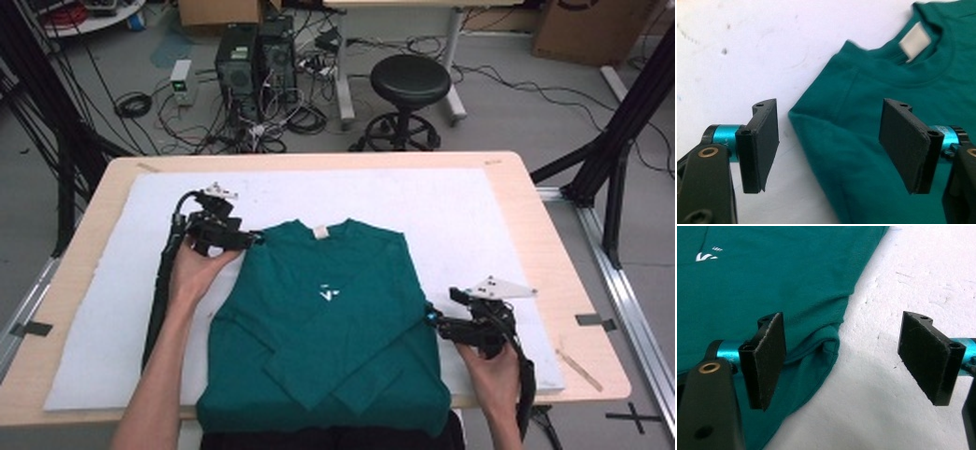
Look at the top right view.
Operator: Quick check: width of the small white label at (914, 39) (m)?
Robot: roughly 0.028 meters
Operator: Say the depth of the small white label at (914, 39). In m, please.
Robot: roughly 0.189 meters
